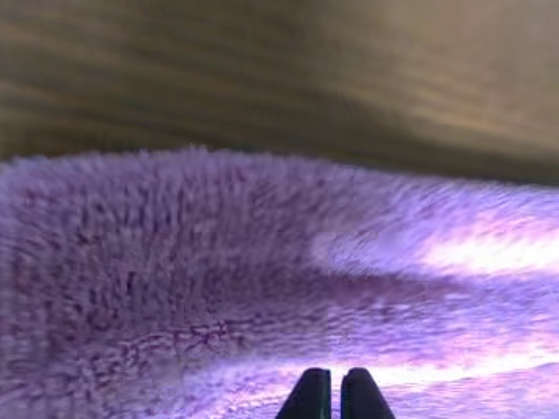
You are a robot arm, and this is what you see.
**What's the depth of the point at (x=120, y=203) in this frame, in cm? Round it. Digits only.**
12

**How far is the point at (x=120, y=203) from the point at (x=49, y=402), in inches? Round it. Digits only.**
2

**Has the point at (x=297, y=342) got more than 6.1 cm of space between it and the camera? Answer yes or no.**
yes

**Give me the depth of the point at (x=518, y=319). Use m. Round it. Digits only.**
0.17

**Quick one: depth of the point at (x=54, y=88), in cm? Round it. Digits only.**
12

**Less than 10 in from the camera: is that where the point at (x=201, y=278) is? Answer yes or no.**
yes

